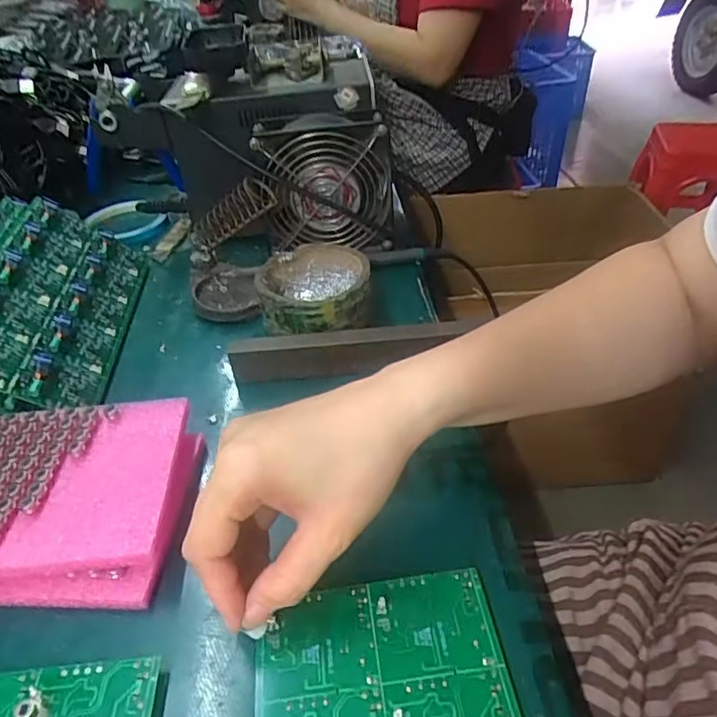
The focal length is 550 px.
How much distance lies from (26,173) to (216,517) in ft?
1.666

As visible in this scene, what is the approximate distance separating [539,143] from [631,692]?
6.842 feet

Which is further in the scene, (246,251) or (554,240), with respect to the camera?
(554,240)

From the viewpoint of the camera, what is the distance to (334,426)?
24.0 centimetres

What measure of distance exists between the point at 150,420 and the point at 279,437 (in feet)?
0.474

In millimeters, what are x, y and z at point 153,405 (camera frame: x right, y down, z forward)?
(-131, 30, 354)

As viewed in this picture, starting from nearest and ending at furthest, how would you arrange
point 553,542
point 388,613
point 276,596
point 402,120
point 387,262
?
point 276,596 → point 388,613 → point 553,542 → point 387,262 → point 402,120

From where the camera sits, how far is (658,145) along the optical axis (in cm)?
148.3

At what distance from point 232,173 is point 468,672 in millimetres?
424

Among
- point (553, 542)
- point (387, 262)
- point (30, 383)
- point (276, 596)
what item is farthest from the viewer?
point (387, 262)

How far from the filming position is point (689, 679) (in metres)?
0.291

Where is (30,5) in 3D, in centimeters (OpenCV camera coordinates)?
(-65.2, -70.1, 110.1)

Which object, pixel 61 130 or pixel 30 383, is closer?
pixel 30 383

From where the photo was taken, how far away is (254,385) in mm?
411

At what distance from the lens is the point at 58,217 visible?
1.613 ft

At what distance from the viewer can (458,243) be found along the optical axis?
113.6 centimetres

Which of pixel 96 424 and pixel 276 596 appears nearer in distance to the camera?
pixel 276 596

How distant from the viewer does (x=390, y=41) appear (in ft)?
3.200

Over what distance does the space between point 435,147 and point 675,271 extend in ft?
2.675

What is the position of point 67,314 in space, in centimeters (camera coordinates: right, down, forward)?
(-22.4, -3.4, 42.6)

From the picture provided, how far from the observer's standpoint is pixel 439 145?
106.8 cm

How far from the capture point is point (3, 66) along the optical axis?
1.849ft
